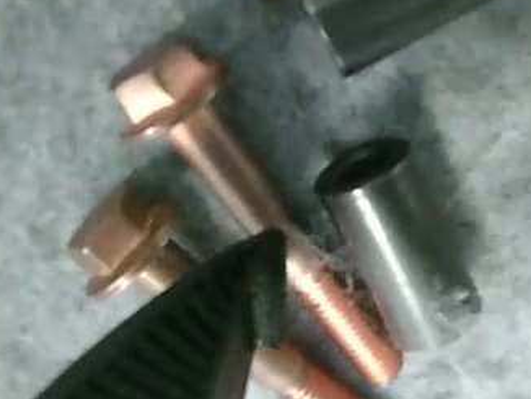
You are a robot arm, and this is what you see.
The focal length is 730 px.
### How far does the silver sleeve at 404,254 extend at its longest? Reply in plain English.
About 0.038 m.

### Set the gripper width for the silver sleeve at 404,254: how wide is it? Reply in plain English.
About 0.019 m.

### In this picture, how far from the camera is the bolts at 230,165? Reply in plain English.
Maybe 0.122 m.

